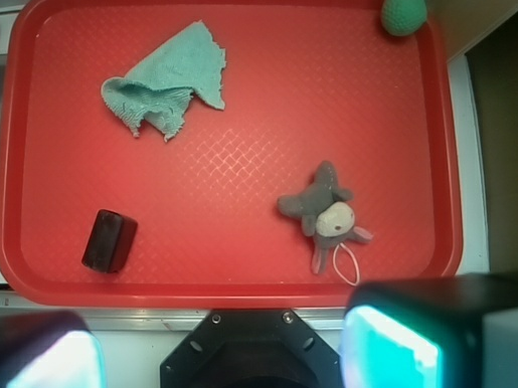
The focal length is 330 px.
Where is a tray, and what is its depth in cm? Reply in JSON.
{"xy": [251, 118], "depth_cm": 32.8}
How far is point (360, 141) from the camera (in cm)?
32.7
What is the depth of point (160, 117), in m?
0.320
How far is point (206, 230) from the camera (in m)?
0.314
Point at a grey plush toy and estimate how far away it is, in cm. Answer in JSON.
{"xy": [328, 209], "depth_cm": 28.2}
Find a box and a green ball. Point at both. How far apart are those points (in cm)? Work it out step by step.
Box: at (110, 240), depth ~ 27.0 cm
Green ball: at (403, 13), depth ~ 30.8 cm
Difference in the image plane ~ 34.7 cm
Depth difference = 30.8 - 27.0 = 3.8 cm
Distance = sqrt(difference in the image plane**2 + depth difference**2) = sqrt(34.7**2 + 3.8**2) = 34.9 cm
